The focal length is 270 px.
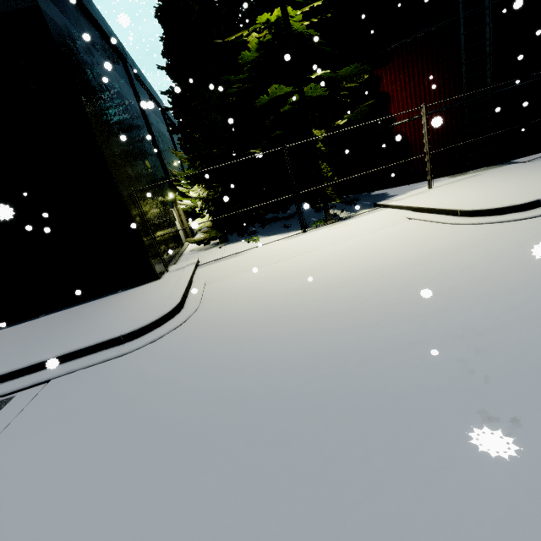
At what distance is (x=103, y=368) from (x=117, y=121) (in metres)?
9.94

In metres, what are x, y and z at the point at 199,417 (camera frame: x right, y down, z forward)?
(-0.82, 1.69, 3.12)

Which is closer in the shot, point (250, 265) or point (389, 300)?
point (389, 300)

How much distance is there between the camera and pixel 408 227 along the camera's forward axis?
24.8 ft

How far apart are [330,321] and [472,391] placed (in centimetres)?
200

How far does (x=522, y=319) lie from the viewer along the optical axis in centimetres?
315

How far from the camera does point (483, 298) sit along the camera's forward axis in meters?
3.70

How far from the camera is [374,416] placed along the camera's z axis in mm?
2523

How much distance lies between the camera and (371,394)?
2.76m

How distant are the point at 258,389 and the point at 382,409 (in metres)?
1.41

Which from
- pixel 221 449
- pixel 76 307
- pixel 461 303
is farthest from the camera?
pixel 76 307

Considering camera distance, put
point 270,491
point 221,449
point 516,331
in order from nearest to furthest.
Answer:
1. point 270,491
2. point 221,449
3. point 516,331

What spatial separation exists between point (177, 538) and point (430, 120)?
15.8 meters

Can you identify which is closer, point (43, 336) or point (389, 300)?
point (389, 300)

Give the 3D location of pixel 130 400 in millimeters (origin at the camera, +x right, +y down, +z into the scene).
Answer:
(-1954, 1812, 3777)

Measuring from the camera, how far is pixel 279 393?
10.2 feet

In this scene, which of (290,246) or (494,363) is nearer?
(494,363)

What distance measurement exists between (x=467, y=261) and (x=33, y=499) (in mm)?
6702

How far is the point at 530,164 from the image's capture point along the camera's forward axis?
9578 mm

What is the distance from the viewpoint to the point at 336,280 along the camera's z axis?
5.61 meters

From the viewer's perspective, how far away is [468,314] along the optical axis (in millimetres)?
3500

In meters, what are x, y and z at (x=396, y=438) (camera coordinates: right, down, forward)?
(1.06, 1.41, 2.28)

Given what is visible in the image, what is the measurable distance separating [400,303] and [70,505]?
179 inches
